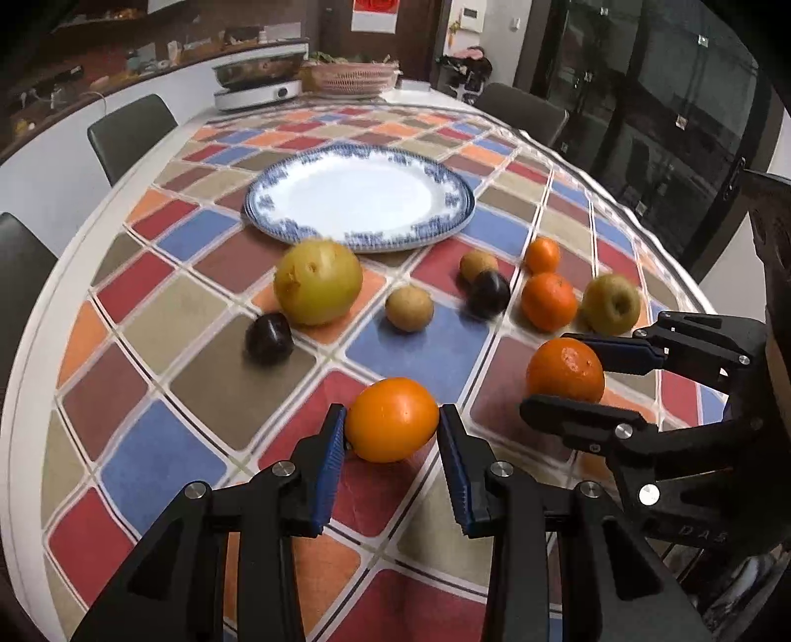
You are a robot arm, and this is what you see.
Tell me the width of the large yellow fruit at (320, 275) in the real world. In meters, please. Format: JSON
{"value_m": 0.046}
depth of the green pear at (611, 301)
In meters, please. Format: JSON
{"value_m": 0.170}
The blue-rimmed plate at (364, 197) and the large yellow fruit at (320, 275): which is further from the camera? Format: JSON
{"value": "blue-rimmed plate"}
